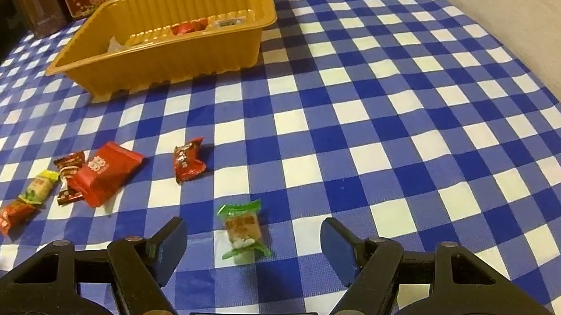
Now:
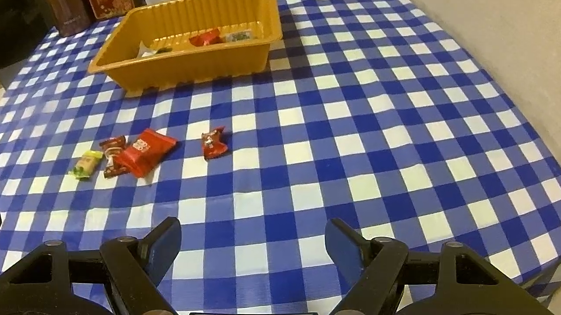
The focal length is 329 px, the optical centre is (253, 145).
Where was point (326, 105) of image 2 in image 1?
[336, 106]
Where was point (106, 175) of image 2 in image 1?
[60, 202]
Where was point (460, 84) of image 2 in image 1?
[494, 76]
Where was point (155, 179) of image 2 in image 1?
[115, 208]
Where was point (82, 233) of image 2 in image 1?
hidden
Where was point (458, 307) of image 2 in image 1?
on the gripper
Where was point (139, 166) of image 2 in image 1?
[95, 191]
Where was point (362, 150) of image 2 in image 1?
[387, 164]
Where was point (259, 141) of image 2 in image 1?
[248, 156]
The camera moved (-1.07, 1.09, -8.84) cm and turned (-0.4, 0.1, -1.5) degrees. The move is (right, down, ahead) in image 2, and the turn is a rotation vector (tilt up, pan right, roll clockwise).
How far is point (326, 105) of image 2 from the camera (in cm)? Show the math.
In image 1: (336, 106)
Lens distortion: small
Corrected for the turn = (336, 106) rotated by (0.4, -0.1, 1.5) degrees = (336, 106)
Parallax in x = 336 − 326 = 10 px
Pixels from centre = 336 − 253 = 83 px
Depth = (focal length × move right − pixels from centre × move ahead) ÷ parallax = (329 × (-1.07) − 83 × (-8.84)) ÷ 10 = (-352.03 − (-733.72)) ÷ 10 = 381.69 ÷ 10 = 38.2 cm
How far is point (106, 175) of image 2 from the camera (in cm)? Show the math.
In image 1: (60, 202)
Lens distortion: too large to triangulate
Depth ≈ 35.0 cm
